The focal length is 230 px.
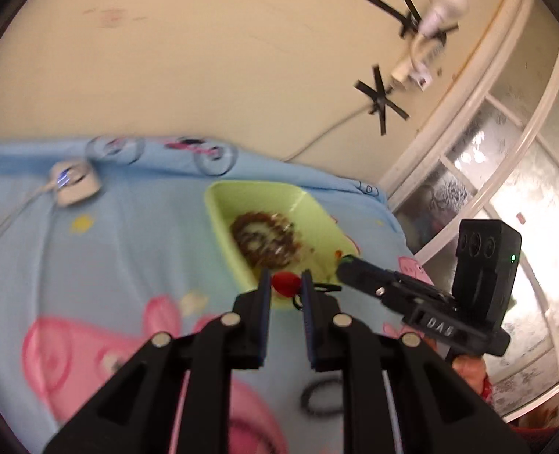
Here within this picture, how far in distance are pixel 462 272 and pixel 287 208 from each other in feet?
0.864

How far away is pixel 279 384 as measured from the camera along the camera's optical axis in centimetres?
18.3

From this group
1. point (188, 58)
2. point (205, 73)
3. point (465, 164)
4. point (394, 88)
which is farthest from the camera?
point (465, 164)

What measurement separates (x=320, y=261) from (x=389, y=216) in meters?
0.361

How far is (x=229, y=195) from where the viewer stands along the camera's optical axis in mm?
288

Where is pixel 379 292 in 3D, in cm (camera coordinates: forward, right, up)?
(15.7, 7.7, -5.0)

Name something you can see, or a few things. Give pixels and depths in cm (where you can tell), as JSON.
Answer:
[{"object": "black ring", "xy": [319, 396]}, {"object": "blue cartoon-print blanket", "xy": [97, 249], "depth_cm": 18.1}, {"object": "small red ornament", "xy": [283, 284], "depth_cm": 12.3}, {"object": "light green tray", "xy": [222, 204]}, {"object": "cable", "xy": [74, 182]}, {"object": "frosted window", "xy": [501, 175]}]

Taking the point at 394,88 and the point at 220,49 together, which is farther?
the point at 394,88

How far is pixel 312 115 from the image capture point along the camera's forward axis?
1.257 feet

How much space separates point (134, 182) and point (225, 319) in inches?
10.69

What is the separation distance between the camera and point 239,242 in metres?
0.273

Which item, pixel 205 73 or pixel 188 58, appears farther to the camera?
pixel 205 73

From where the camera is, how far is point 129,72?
193mm

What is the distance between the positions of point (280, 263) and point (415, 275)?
36.2 cm

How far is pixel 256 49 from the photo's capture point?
0.247 m

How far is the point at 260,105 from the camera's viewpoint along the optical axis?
1.074 feet

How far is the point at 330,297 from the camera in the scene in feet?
0.322

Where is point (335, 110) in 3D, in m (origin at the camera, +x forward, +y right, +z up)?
(0.392, 0.109, 0.228)
